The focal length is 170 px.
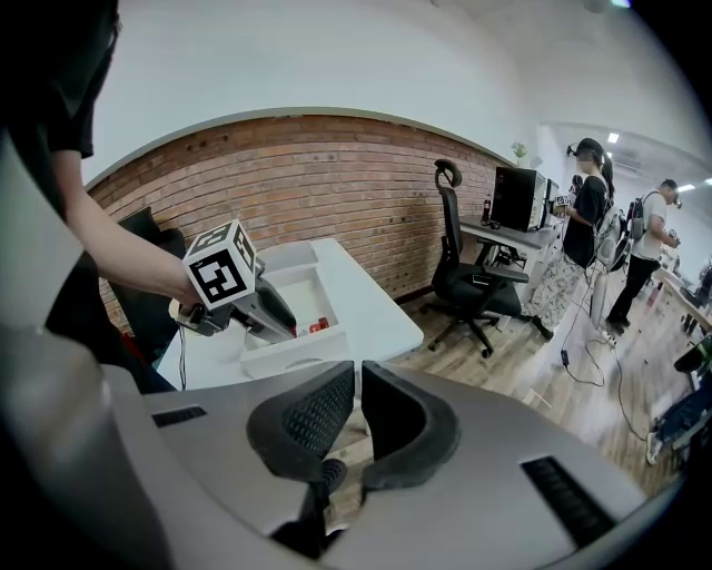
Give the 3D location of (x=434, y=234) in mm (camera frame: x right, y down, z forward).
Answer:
(691, -381, 1385)

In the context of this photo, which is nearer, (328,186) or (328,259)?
(328,259)

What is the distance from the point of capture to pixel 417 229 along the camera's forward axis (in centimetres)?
128.2

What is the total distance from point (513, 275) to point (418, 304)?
0.97 meters

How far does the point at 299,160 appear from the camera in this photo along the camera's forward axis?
0.77 m

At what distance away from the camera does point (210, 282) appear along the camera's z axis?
0.15m

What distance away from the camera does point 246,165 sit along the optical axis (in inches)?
26.22

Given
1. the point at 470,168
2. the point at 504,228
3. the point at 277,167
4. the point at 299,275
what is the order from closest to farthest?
the point at 299,275, the point at 277,167, the point at 504,228, the point at 470,168

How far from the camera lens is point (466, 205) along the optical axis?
141.7 centimetres

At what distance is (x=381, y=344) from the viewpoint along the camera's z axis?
302 millimetres

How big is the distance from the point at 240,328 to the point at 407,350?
382 millimetres

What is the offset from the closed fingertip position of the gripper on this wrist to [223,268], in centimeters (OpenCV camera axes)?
(-13.7, -6.2, 4.7)

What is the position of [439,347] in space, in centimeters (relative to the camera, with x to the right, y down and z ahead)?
(62.0, 52.2, 111.7)

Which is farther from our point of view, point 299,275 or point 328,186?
point 328,186

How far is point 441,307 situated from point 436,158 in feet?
4.07

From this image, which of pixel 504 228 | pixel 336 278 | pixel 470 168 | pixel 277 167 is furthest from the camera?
pixel 470 168

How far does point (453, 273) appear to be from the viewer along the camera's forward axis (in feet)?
3.02

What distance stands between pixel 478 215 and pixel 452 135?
85.8 centimetres

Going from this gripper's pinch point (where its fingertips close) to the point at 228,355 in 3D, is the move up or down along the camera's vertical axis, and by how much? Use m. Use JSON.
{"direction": "down", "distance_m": 0.111}

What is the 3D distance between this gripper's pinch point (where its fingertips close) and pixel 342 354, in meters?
0.20

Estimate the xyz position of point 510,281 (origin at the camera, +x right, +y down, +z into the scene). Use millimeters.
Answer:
(739, 18, 642)

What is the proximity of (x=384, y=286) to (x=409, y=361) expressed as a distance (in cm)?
61.3

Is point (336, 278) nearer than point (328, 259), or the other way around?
point (336, 278)

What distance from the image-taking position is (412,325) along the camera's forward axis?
1.086 ft

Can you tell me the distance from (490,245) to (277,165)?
4.955 ft

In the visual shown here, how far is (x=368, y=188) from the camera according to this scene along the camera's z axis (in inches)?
38.79

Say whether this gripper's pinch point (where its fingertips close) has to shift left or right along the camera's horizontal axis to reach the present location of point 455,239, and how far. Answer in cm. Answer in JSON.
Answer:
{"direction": "right", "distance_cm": 54.1}
